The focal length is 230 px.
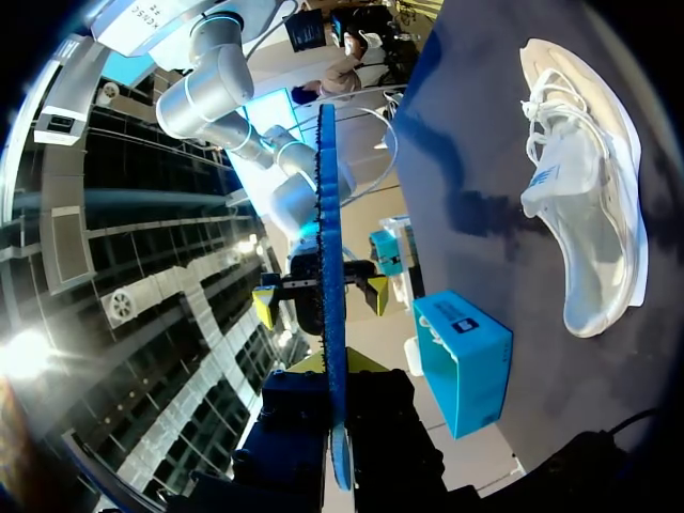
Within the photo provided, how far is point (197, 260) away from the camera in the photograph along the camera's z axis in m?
4.214

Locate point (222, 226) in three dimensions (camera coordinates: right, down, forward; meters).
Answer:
(-3.025, -0.934, 5.255)

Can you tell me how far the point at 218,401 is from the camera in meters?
3.606

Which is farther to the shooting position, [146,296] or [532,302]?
[146,296]

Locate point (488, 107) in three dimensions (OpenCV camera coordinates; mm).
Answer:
(242, -251, 241)

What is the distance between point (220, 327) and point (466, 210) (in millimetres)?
5256

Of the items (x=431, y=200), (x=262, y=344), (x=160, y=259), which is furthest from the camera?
(x=262, y=344)

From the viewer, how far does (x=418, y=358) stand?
7.131 feet

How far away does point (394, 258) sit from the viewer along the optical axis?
5.662ft

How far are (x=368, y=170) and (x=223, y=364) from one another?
4751 millimetres

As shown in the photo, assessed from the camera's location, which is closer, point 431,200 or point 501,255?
point 501,255

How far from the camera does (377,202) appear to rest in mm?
2292

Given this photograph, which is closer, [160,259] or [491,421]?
[491,421]

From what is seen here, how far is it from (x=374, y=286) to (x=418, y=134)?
1.896 ft

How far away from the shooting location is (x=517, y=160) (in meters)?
0.236

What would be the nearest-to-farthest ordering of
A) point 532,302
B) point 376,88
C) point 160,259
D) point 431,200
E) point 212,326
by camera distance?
point 532,302, point 431,200, point 376,88, point 160,259, point 212,326

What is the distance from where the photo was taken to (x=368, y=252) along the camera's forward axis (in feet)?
8.222

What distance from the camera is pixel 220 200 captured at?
5085mm

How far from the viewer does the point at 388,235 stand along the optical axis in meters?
1.820

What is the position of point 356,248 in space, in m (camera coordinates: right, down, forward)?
(0.182, -0.150, 2.483)

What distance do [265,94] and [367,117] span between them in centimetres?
99.5

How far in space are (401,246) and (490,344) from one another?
4.615 ft

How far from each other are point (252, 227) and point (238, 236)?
2.302 ft
